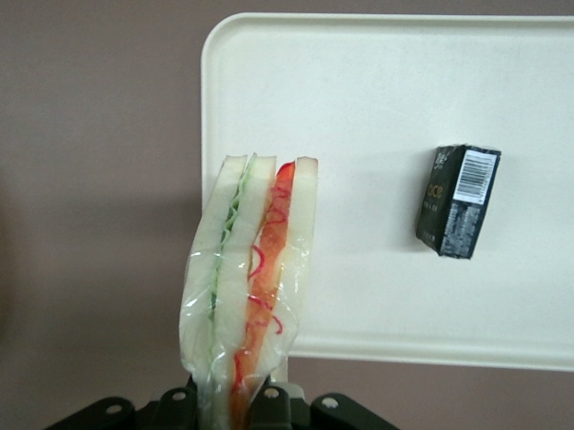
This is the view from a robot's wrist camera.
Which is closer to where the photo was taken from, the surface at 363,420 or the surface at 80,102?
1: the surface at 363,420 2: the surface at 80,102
1
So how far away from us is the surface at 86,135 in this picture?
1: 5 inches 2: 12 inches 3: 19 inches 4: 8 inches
2
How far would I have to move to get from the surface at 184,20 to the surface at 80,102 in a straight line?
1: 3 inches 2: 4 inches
2
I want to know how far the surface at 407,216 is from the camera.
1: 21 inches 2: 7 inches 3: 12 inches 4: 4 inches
3
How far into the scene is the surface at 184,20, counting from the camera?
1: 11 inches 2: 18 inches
1
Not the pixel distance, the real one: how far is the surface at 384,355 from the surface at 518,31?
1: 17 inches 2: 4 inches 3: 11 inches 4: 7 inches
3
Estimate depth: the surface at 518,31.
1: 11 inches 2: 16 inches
1
